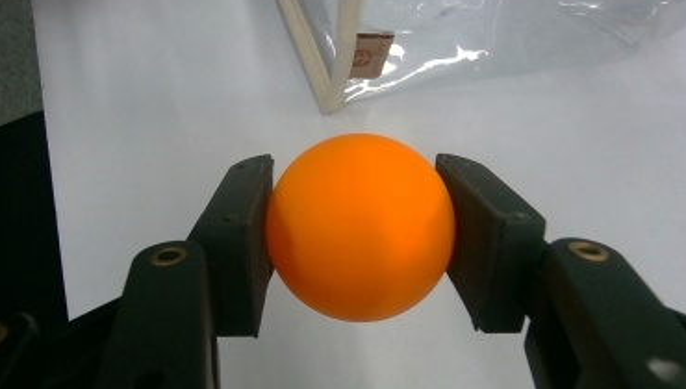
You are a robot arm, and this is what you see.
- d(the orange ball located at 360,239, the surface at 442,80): 179 millimeters
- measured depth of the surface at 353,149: 93 millimeters
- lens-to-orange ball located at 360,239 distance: 84 millimeters
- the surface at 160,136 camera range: 230 millimeters
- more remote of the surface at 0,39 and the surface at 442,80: the surface at 0,39
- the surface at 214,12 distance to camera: 247 millimeters
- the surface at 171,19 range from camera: 246 millimeters
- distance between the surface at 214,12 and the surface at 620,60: 244 millimeters
